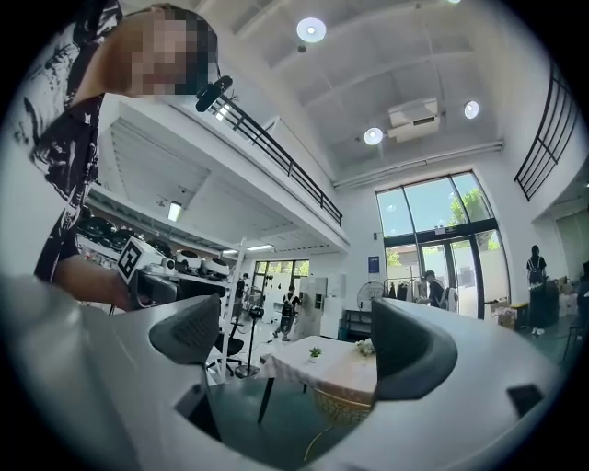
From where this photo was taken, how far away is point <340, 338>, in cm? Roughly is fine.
265cm.
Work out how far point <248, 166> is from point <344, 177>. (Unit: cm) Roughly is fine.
318cm.
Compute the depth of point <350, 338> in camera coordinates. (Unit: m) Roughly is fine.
2.62m.
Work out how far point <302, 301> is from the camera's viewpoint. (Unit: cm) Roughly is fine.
362cm.
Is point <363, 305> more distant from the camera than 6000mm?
No.
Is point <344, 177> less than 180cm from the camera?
No.
